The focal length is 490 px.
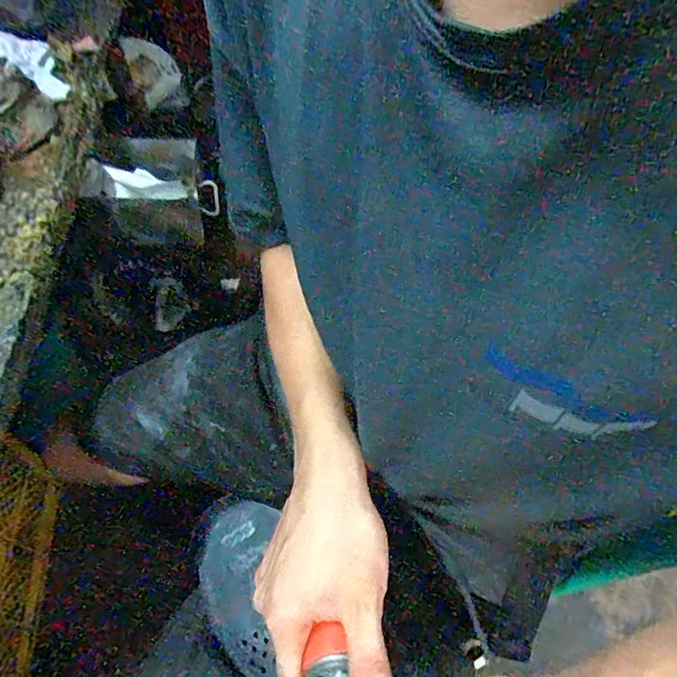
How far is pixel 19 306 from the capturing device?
46.0 centimetres

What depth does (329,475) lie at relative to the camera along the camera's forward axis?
0.31 meters

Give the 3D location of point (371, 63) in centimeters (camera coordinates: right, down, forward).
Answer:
(1.8, -14.9, 27.7)

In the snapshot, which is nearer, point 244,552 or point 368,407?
point 368,407

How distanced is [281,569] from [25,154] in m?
0.57

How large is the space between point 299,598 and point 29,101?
0.66m

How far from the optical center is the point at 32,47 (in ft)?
2.24

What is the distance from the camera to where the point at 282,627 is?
0.892 feet

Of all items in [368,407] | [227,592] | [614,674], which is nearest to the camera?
[614,674]

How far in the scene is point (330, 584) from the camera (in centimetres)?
27.9

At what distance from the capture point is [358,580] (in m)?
0.28

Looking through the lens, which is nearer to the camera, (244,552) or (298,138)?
(298,138)

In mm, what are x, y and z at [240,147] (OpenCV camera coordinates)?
(-156, -302, 793)

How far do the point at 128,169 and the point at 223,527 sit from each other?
1.919ft

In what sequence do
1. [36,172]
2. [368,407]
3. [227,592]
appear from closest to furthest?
[368,407] → [227,592] → [36,172]

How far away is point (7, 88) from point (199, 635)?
0.66 metres

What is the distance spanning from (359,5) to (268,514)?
375mm

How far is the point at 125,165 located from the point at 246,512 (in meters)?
0.58

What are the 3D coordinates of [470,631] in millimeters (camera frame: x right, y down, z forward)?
(79, 176, 288)

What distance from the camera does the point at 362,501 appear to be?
0.30m

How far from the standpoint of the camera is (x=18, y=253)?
49.9 cm

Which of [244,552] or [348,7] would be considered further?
[244,552]

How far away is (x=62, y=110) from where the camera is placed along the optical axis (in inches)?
25.36
